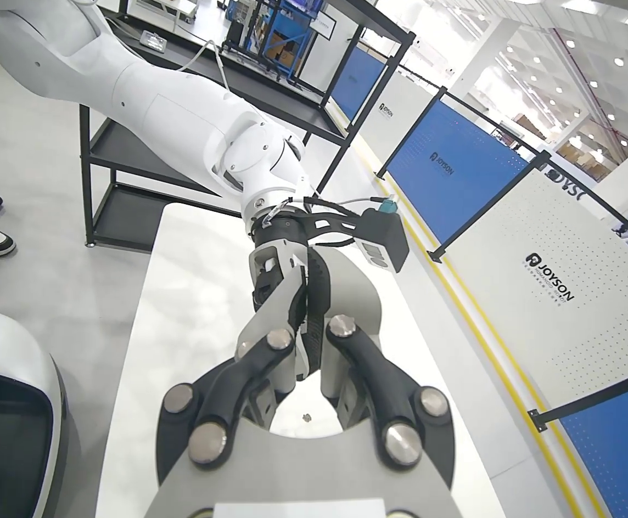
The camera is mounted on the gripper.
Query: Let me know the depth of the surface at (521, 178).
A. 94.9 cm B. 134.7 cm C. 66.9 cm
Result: B
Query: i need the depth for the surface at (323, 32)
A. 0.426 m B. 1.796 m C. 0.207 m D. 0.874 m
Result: B
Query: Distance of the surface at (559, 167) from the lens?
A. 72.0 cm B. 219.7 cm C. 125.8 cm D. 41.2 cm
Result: C
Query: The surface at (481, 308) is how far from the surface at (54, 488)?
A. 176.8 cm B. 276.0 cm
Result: A
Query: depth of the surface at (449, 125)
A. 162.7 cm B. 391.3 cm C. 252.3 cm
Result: A
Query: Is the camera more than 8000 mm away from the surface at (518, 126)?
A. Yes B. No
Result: B
